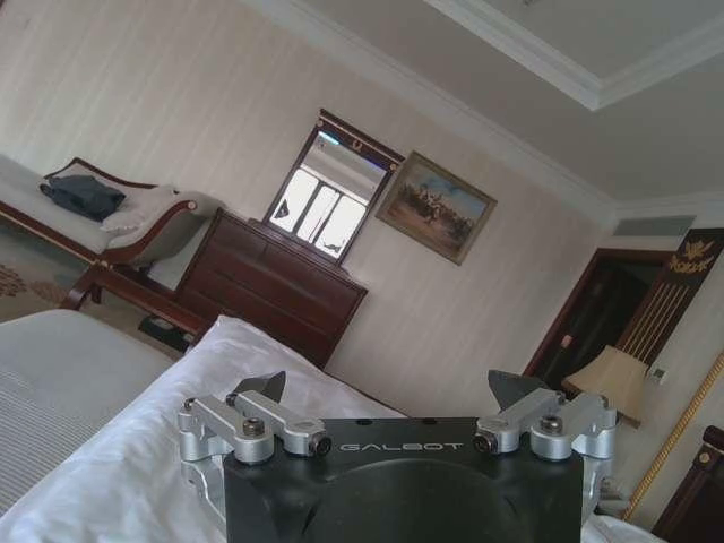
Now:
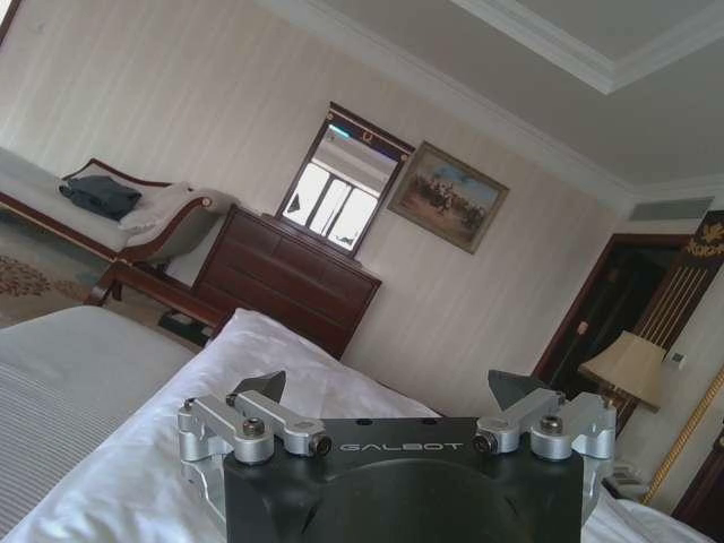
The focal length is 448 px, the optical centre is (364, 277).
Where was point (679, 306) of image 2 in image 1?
[661, 321]
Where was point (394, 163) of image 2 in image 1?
[383, 172]
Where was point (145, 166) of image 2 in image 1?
[130, 167]
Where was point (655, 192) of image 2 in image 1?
[639, 209]
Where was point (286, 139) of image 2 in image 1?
[275, 145]
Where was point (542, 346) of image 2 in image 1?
[526, 359]
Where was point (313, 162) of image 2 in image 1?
[302, 168]
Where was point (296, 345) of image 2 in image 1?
[279, 354]
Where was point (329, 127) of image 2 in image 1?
[319, 134]
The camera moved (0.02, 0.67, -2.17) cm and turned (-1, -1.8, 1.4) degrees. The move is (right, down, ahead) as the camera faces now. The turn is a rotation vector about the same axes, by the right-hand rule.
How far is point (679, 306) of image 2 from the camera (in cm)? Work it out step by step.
Same point in image 1: (661, 321)
Lens distortion: small
Corrected for the turn = (661, 321) rotated by (1, 1.8, -1.4) degrees = (682, 306)
Shift in x = 682 - 679 = 3 px, too small to triangulate
Depth: about 263.0 cm
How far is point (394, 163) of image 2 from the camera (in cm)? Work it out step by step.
Same point in image 1: (383, 172)
Lens distortion: small
Corrected for the turn = (383, 172) rotated by (1, 1.8, -1.4) degrees = (395, 163)
Shift in x = 395 - 394 = 1 px, too small to triangulate
Depth: about 347.5 cm
